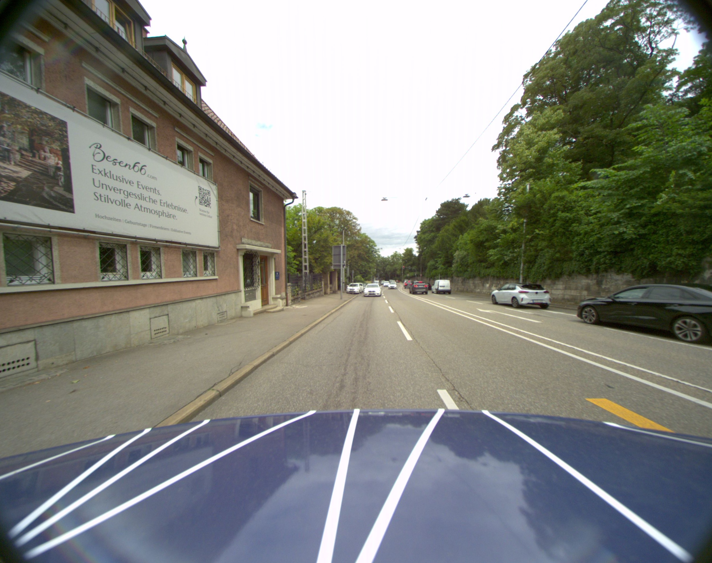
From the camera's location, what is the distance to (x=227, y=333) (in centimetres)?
759

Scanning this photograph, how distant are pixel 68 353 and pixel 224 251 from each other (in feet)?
16.8

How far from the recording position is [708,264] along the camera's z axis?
28.8ft

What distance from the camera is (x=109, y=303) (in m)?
5.04

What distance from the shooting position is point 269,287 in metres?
12.8

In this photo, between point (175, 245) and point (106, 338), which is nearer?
point (106, 338)

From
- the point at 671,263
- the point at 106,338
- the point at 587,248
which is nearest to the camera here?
the point at 106,338

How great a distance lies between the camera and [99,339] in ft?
15.7

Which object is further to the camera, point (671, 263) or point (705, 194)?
point (671, 263)

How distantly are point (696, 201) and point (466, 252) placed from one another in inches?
937

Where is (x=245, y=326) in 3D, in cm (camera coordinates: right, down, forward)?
(-386, 145, 865)

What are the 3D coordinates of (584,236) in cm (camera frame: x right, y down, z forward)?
(1227, -259, 1349)

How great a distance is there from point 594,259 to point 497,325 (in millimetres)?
9036

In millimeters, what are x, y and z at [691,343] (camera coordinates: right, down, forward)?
(8491, 1500, 6348)

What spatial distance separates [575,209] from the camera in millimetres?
15019

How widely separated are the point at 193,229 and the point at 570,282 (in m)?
19.5

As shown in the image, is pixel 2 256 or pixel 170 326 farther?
pixel 170 326

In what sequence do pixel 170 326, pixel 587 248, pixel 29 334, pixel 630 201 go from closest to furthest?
pixel 29 334 < pixel 170 326 < pixel 630 201 < pixel 587 248

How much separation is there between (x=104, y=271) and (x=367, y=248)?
38827mm

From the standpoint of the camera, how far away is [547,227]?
652 inches

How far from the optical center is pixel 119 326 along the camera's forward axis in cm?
517

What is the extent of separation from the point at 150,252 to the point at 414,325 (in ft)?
26.4

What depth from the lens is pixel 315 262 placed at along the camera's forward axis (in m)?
24.6
